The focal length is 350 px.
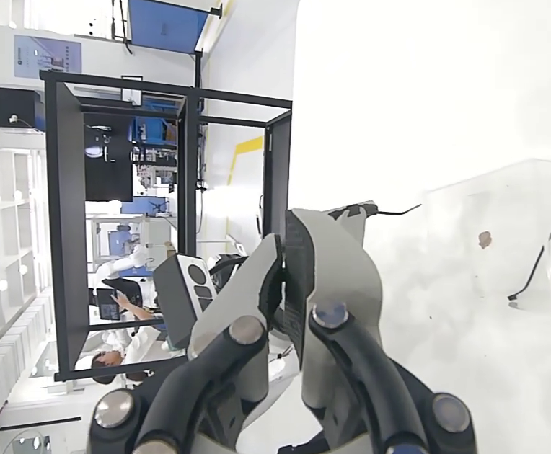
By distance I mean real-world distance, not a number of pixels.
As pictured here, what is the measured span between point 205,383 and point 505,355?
0.886 feet

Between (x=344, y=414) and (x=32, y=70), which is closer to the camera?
(x=344, y=414)

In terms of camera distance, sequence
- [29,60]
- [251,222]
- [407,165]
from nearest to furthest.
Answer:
1. [407,165]
2. [251,222]
3. [29,60]

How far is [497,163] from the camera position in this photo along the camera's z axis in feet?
0.844

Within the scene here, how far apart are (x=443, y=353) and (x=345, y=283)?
0.904 ft

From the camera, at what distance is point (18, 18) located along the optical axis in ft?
14.034

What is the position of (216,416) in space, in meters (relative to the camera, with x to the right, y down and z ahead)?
(-0.013, 0.042, 0.079)

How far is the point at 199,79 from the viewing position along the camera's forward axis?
3.708 meters

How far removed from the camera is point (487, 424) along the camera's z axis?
0.273 m

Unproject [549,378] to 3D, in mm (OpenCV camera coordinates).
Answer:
(187, 106, 225)

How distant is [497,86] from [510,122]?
0.109ft

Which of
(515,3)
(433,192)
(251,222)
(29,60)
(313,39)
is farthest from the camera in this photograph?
(29,60)

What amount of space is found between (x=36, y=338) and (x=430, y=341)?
20.111 ft

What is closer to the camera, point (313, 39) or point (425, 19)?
point (425, 19)

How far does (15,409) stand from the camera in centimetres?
439.3

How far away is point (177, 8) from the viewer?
10.355 feet

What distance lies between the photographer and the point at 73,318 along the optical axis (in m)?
0.988

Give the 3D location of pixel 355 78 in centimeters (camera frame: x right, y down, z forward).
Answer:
(10.2, -18.9, 43.8)

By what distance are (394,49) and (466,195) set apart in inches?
7.47

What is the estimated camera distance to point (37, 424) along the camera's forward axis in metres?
4.445

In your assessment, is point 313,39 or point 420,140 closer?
point 420,140

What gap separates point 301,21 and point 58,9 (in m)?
5.316

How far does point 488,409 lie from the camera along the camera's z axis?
271mm
